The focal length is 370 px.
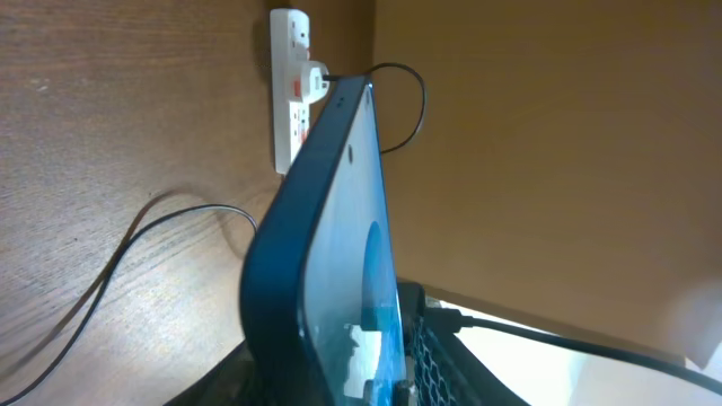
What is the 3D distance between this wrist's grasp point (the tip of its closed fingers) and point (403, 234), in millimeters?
840

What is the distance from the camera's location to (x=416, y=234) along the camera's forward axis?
0.91m

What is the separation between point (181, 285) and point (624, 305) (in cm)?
87.0

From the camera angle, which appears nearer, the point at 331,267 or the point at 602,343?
the point at 331,267

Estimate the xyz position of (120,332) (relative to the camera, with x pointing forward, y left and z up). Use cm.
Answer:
(30.9, 20.6, -10.9)

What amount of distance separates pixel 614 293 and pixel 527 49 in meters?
0.55

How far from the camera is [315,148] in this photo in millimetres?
85

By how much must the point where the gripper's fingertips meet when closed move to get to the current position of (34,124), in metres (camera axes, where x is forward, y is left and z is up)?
(0.128, 0.201, 0.083)

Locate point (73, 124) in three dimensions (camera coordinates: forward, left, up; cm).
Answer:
(24.5, 19.4, 5.3)

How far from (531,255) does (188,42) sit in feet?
2.54

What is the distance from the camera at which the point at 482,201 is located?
81.7 centimetres

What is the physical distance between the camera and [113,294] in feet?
0.97

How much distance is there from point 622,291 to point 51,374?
93.6 centimetres

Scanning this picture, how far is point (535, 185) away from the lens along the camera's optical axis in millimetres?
761

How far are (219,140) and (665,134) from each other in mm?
741

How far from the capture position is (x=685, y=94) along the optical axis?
618 millimetres

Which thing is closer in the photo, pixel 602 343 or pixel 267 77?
pixel 267 77

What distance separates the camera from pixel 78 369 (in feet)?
0.92

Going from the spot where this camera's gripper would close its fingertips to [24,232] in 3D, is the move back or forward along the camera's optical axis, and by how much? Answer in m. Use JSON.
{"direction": "forward", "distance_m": 0.133}

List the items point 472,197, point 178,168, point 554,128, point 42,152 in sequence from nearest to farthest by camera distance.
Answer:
point 42,152, point 178,168, point 554,128, point 472,197

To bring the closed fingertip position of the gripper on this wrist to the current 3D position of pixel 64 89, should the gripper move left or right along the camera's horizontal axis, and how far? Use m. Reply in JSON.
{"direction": "left", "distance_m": 0.192}

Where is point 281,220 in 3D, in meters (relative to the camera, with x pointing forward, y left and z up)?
(0.064, 0.014, -0.003)

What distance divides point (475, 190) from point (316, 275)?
79.7 centimetres

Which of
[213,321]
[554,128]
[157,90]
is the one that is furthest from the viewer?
[554,128]

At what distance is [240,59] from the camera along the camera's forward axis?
394mm

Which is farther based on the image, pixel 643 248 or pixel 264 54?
pixel 643 248

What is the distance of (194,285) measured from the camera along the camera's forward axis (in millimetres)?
388
